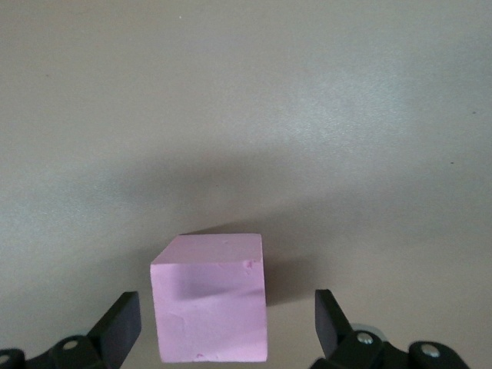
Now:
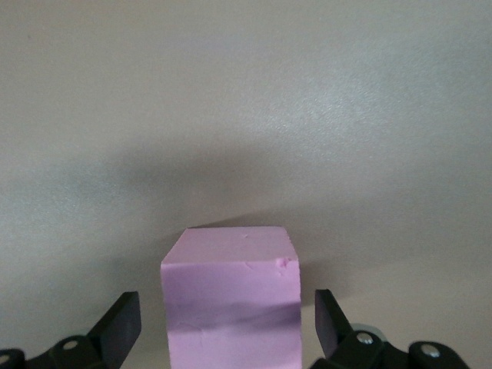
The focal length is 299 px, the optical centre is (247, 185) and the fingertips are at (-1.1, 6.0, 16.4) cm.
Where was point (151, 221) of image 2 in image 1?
[147, 229]
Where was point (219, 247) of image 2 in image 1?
[201, 250]
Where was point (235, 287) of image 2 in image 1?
[210, 284]
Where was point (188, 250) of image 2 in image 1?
[175, 253]
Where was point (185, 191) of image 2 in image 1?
[178, 202]
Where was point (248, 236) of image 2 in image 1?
[228, 242]
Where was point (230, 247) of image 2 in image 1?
[210, 250]
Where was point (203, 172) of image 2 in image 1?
[193, 186]
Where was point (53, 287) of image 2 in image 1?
[65, 284]
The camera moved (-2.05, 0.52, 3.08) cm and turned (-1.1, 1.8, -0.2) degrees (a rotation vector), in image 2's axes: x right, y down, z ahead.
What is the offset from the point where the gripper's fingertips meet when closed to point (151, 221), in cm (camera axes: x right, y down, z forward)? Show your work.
In image 1: (147, 229)
Lens distortion: small
Without the rotation = (147, 229) rotated by (1.1, -1.8, 0.2) degrees = (137, 223)
Shift in x = 137 − 151 = -14 px
Pixels from centre = 137 − 247 = -110 px
Depth = (focal length × move right − pixels from centre × move ahead) / shift = (299 × (-2.05) − (-110) × 3.08) / (-14) = (-612.95 − (-338.8)) / (-14) = -274.15 / (-14) = 19.6 cm
Right of the camera = (x − centre x) × depth / focal length = (151 − 247) × 19.6 / 299 = -6.3 cm
Down from the camera = (y − centre y) × depth / focal length = (221 − 185) × 19.6 / 299 = 2.4 cm
From the fingertips = (right, down, depth) − fingertips = (-6.3, 2.4, 19.6) − (-1.1, 6.0, 16.4) = (-5.2, -3.6, 3.2) cm
If I closed now, would that point be between the fingertips? no
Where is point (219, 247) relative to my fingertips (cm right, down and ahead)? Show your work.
In image 1: (201, 250)
Lens distortion: small
Without the rotation = (201, 250) rotated by (1.1, -1.8, 0.2) degrees = (191, 244)
Shift in x = 191 − 219 = -28 px
Pixels from centre = 191 − 247 = -56 px
Depth = (focal length × move right − pixels from centre × move ahead) / shift = (299 × (-2.05) − (-56) × 3.08) / (-28) = (-612.95 − (-172.48)) / (-28) = -440.47 / (-28) = 15.7 cm
Right of the camera = (x − centre x) × depth / focal length = (219 − 247) × 15.7 / 299 = -1.5 cm
Down from the camera = (y − centre y) × depth / focal length = (247 − 185) × 15.7 / 299 = 3.3 cm
From the fingertips = (right, down, depth) − fingertips = (-1.5, 3.3, 15.7) − (-1.1, 6.0, 16.4) = (-0.4, -2.7, -0.7) cm
If I closed now, would that point be between the fingertips? no
